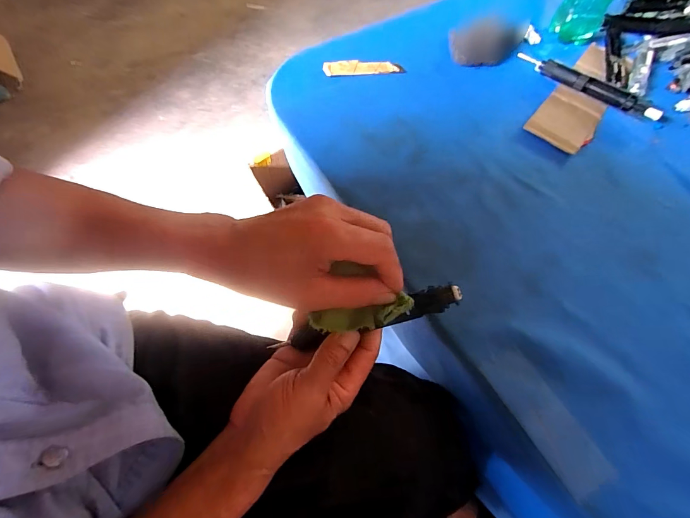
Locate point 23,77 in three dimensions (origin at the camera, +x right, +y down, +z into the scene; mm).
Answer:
(-1150, -650, 1267)

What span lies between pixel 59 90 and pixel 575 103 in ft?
5.47

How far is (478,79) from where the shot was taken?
0.48m

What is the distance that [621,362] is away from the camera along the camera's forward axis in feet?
1.04

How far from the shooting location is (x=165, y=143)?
126.5 cm

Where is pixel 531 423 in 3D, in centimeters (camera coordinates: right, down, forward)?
(15.1, 13.3, 28.6)

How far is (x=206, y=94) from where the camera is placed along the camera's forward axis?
1.33 m

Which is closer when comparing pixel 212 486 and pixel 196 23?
pixel 212 486

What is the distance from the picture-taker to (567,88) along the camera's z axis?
462 millimetres

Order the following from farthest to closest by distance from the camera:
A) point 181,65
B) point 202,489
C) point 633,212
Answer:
point 181,65 → point 633,212 → point 202,489

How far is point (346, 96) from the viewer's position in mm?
450

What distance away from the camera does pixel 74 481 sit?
0.25m

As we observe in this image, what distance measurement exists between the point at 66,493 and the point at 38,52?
180.4cm

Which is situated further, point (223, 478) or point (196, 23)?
point (196, 23)

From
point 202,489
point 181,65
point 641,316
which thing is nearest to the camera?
point 202,489

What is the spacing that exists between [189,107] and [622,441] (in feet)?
4.84

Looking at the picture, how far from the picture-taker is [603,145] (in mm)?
423

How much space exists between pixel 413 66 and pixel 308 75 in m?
0.14

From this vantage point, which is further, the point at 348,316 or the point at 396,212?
the point at 396,212

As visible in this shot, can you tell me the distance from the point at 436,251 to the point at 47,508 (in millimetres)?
362

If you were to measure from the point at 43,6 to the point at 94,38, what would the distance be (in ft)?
0.84

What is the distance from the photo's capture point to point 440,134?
0.44 metres

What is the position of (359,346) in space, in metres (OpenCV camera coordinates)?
(0.012, 0.074, 0.298)
